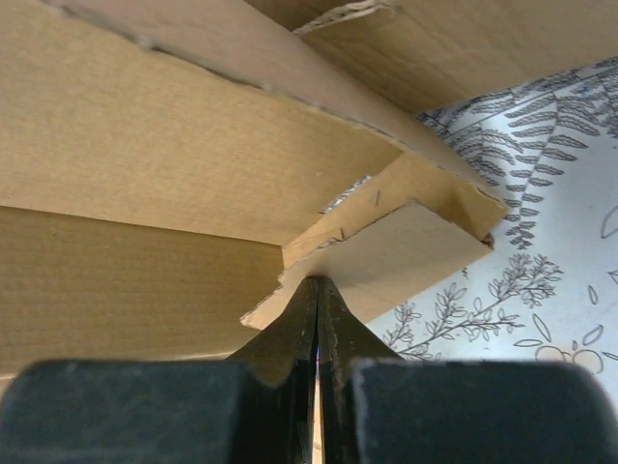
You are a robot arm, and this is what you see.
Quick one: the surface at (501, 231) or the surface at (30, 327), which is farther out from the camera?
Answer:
the surface at (501, 231)
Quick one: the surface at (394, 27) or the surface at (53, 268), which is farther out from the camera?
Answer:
the surface at (53, 268)
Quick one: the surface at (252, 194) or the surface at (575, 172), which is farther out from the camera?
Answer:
the surface at (252, 194)
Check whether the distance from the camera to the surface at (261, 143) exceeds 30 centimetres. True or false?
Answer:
false
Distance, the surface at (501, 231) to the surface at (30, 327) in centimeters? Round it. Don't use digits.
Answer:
sixteen centimetres
